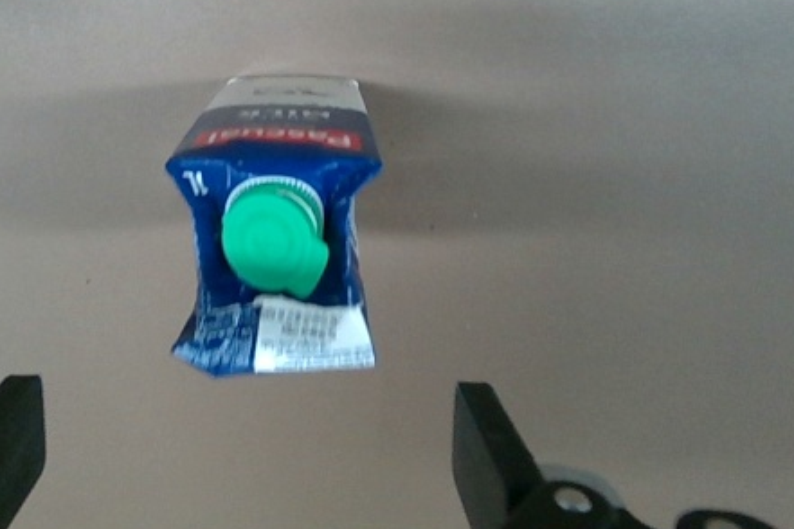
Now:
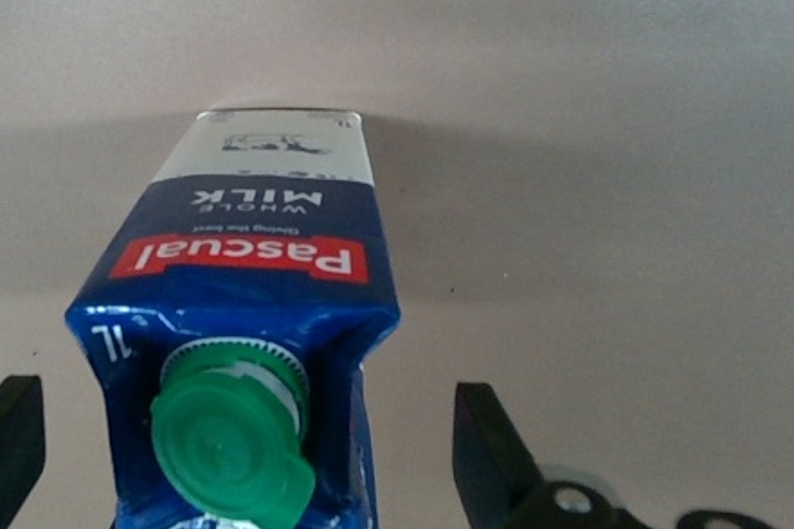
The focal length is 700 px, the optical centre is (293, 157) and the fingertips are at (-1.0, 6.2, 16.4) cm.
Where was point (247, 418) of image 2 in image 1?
[285, 219]
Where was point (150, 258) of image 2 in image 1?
[216, 137]
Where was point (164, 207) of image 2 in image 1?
[220, 118]
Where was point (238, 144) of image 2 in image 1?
[265, 91]
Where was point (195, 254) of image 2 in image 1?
[246, 135]
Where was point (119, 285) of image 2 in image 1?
[198, 151]
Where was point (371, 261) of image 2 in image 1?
[364, 142]
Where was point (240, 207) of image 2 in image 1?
[272, 117]
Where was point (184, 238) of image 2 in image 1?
[238, 129]
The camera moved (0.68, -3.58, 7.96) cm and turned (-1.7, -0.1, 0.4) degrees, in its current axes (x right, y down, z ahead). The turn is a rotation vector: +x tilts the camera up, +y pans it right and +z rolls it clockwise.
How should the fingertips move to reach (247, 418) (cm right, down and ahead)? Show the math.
Same point in image 1: (285, 219)
Lens distortion: small
Without the rotation = (285, 219) rotated by (1.7, 0.1, -0.4) degrees = (287, 198)
Parallax in y = 198 - 418 = -220 px
Pixels from centre = 198 - 157 = 41 px
Depth = (focal length * move down - pixels from centre * move ahead) / parallax = (700 * (-3.58) - 41 * 7.96) / (-220) = (-2506 - 326.36) / (-220) = -2832.36 / (-220) = 12.9 cm
Right of the camera = (x - centre x) * depth / focal length = (247 - 293) * 12.9 / 700 = -0.8 cm
Down from the camera = (y - centre y) * depth / focal length = (418 - 157) * 12.9 / 700 = 4.8 cm
From the fingertips = (right, down, depth) - fingertips = (-0.8, 4.8, 12.9) - (-1.0, 6.2, 16.4) = (0.2, -1.4, -3.5) cm
Between the fingers? maybe
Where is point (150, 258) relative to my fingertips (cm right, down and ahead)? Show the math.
Same point in image 1: (216, 137)
Lens distortion: small
Without the rotation = (216, 137) rotated by (1.7, 0.1, -0.4) degrees = (217, 117)
Parallax in y = 117 - 258 = -141 px
Pixels from centre = 117 - 157 = -40 px
Depth = (focal length * move down - pixels from centre * move ahead) / parallax = (700 * (-3.58) - (-40) * 7.96) / (-141) = (-2506 - (-318.4)) / (-141) = -2187.6 / (-141) = 15.5 cm
Right of the camera = (x - centre x) * depth / focal length = (150 - 293) * 15.5 / 700 = -3.2 cm
Down from the camera = (y - centre y) * depth / focal length = (258 - 157) * 15.5 / 700 = 2.2 cm
From the fingertips = (right, down, depth) - fingertips = (-3.2, 2.2, 15.5) - (-1.0, 6.2, 16.4) = (-2.2, -4.0, -0.9) cm
Between the fingers? no
